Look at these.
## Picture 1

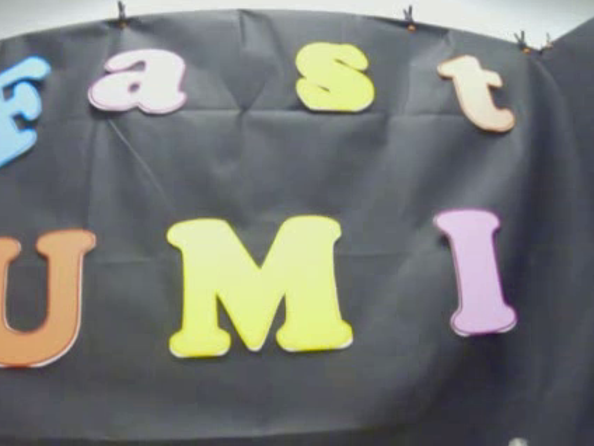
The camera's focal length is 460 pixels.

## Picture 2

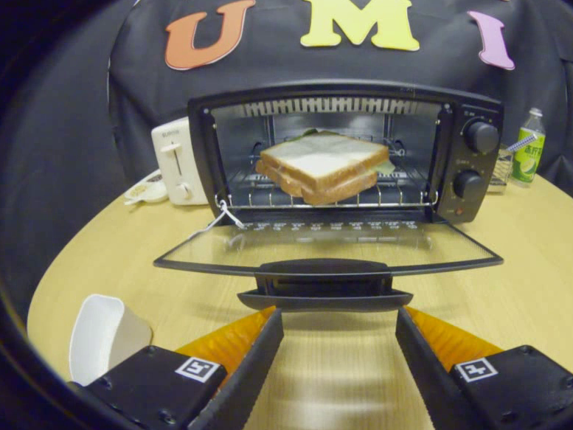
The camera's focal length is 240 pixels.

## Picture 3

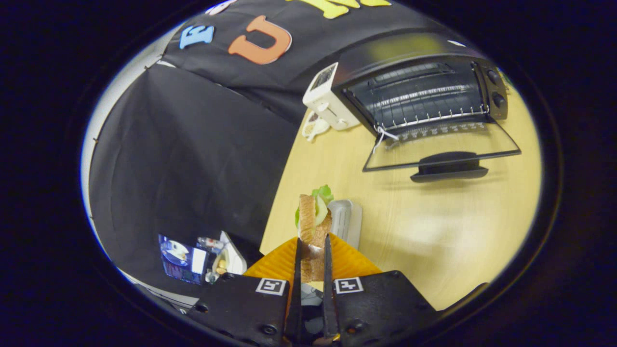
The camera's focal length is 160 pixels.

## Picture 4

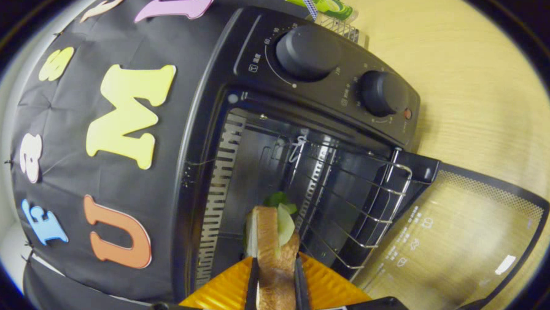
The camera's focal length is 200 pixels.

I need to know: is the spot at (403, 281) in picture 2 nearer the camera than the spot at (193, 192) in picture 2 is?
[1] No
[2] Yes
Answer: [2]
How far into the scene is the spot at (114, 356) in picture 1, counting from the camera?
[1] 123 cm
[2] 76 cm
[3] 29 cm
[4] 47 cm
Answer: [2]
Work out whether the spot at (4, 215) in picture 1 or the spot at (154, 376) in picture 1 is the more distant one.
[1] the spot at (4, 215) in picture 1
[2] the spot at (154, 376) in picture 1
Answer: [1]
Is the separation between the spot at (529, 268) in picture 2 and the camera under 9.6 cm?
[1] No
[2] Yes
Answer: [1]
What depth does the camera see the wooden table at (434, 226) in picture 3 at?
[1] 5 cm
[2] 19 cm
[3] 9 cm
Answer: [2]
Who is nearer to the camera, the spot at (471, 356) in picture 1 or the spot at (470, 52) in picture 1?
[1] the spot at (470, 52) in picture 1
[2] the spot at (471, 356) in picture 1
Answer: [2]
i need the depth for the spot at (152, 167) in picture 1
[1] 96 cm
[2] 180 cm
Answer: [1]
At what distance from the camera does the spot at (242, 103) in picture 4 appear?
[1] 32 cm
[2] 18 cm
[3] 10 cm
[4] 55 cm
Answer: [3]
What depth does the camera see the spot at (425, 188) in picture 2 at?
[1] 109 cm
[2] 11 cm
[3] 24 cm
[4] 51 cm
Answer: [3]
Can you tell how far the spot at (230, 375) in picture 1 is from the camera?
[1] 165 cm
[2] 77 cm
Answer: [2]
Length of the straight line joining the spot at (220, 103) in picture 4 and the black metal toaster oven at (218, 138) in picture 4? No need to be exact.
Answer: 2 cm
